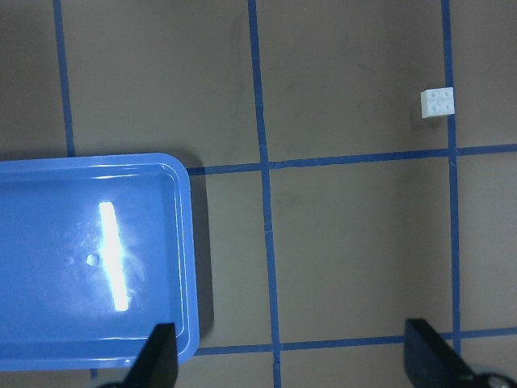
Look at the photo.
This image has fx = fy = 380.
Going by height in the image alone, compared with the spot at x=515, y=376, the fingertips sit higher.
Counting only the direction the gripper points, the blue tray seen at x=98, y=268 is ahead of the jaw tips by 12.6 in.
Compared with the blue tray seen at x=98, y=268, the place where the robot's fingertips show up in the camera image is lower.
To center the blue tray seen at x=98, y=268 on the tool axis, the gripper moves 8.8 in to the left and 3.0 in down.
